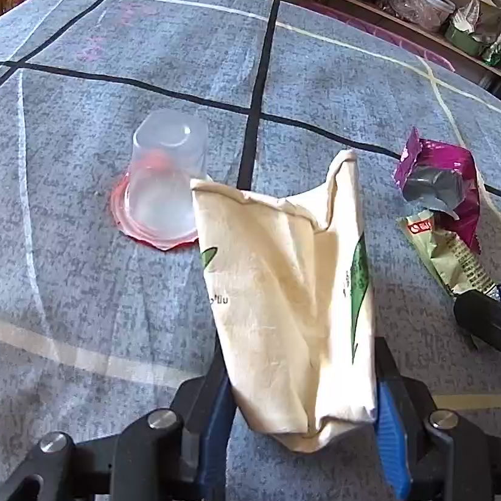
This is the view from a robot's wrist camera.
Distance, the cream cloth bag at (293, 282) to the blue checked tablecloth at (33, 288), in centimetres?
Roughly 9.2 cm
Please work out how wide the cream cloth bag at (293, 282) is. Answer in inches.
Roughly 1.7 in
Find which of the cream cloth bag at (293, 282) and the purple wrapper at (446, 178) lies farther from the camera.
The purple wrapper
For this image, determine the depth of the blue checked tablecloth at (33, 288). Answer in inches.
Roughly 4.2 in
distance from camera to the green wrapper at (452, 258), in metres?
Roughly 0.171 m
